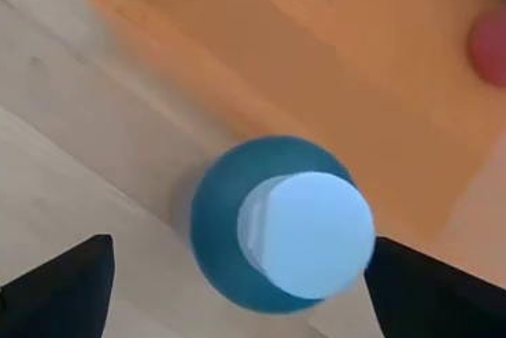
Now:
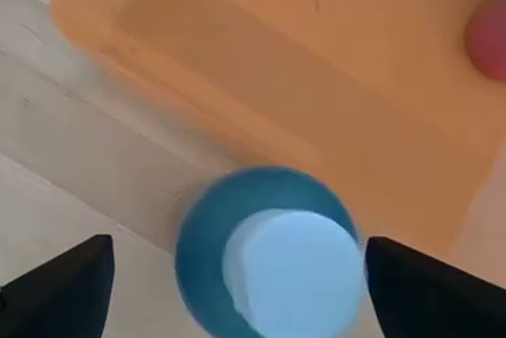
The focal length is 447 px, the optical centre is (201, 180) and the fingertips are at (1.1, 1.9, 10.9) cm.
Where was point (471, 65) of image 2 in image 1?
[470, 68]
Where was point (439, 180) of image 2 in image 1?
[431, 174]
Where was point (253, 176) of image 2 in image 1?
[264, 145]
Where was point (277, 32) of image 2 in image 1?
[289, 16]
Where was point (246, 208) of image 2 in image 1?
[259, 174]
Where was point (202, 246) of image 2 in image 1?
[213, 211]
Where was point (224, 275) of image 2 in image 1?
[239, 237]
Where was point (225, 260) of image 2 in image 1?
[239, 223]
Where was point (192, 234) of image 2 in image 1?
[203, 200]
